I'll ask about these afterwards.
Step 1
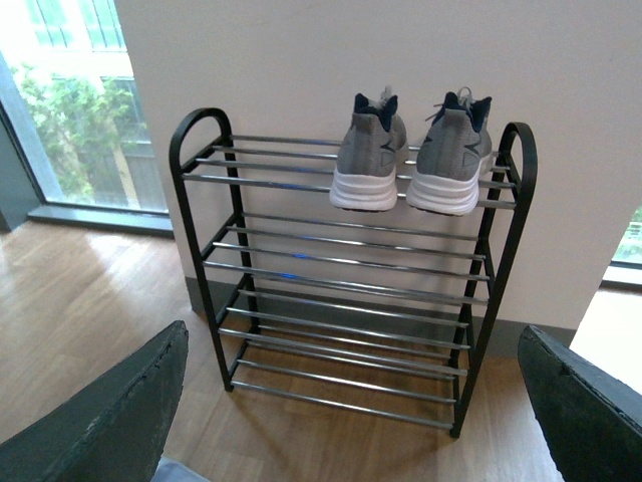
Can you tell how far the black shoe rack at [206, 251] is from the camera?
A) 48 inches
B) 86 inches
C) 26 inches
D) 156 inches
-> C
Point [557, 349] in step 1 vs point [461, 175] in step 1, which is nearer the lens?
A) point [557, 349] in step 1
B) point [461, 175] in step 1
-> A
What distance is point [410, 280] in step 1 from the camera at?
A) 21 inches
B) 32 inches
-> B
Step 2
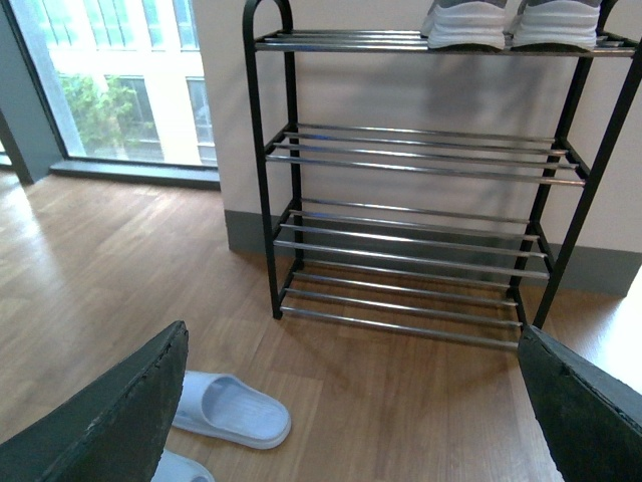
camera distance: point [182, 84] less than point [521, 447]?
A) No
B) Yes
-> A
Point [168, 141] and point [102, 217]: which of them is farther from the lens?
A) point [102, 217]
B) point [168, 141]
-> B
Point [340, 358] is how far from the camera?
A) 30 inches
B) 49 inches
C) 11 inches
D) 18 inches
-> A
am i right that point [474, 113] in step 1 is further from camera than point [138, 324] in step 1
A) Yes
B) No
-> B
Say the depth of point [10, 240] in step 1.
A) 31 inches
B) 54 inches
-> B
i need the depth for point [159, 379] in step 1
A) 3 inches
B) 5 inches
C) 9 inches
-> A
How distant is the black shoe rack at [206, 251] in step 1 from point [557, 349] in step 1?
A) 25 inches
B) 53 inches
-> A
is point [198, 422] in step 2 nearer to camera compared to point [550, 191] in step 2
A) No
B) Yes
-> B
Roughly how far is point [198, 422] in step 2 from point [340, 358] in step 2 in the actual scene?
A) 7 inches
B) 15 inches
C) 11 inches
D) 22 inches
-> C
